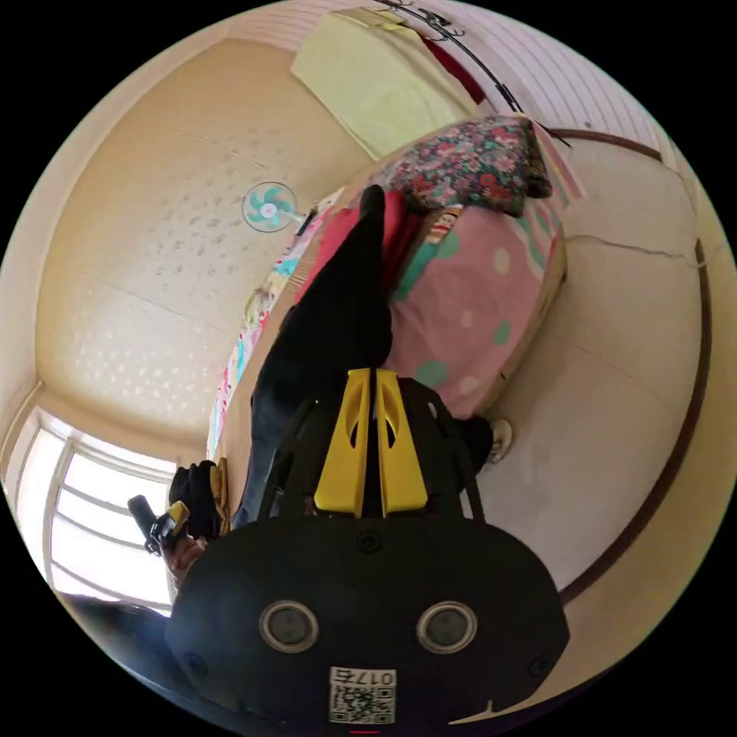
1. I'd like to know which is nearer the camera: the spot at [369, 559] or the spot at [399, 216]. Answer in a sentence.
Of the spot at [369, 559] and the spot at [399, 216], the camera is closer to the spot at [369, 559].
2. What is the distance between the camera and the spot at [406, 533]? Answer in a sentence.
Seen from the camera, the spot at [406, 533] lies at a depth of 4.6 centimeters.
3. Find the distance between the spot at [406, 533] and the spot at [369, 559]. Answer in a sentence.
Measured point to point, the spot at [406, 533] and the spot at [369, 559] are 1.1 centimeters apart.
